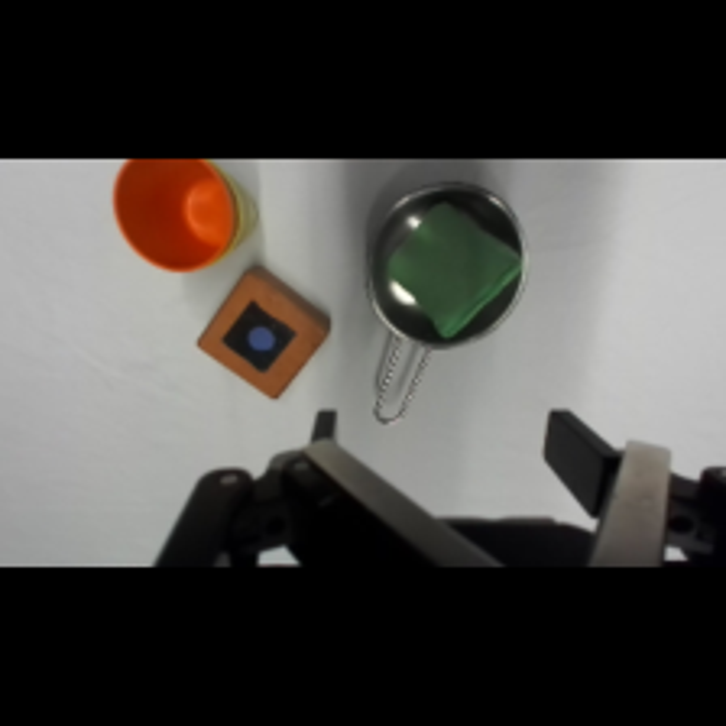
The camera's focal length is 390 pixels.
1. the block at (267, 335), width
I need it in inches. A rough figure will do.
4 inches
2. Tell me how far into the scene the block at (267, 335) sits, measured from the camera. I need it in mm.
359 millimeters
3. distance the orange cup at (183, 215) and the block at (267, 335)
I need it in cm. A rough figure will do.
13 centimeters
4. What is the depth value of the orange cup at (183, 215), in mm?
344 millimeters
